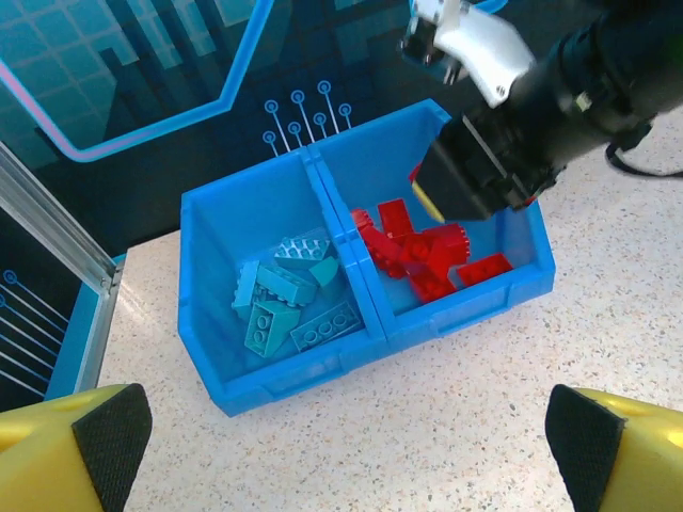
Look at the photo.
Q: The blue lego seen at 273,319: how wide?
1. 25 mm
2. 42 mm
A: 2
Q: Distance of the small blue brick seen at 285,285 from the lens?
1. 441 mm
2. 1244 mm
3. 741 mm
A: 1
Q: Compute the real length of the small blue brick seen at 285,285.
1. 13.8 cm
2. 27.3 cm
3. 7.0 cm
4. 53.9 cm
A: 3
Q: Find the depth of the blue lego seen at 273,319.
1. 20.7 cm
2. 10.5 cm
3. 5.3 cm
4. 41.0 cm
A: 4
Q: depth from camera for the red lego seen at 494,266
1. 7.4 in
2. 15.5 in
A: 2
